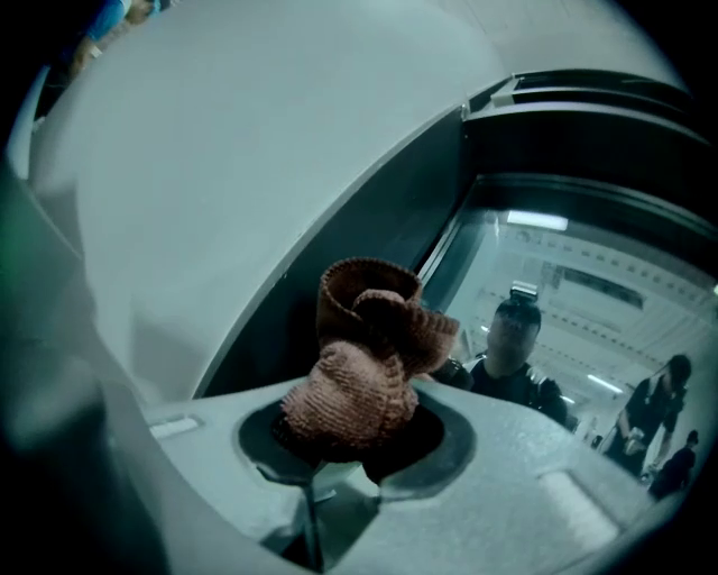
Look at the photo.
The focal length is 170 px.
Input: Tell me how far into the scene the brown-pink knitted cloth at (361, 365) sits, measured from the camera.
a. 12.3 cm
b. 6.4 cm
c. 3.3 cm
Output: b.
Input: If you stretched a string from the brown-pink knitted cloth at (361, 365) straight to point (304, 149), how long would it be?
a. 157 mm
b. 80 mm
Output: a.
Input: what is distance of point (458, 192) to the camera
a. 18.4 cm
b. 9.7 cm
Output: a.
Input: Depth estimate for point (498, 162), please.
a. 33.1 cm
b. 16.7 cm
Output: b.
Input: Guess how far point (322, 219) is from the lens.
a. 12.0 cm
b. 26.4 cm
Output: a.
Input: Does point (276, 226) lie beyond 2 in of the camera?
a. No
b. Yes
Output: b.
